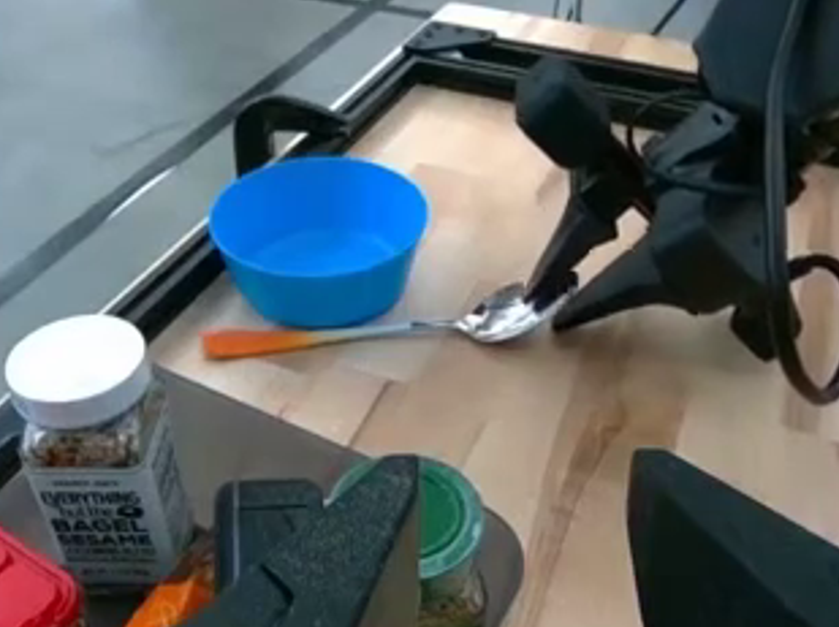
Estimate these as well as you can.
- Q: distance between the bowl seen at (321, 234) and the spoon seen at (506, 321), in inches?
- Approximately 5 in
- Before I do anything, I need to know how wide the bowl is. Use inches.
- Approximately 4 in
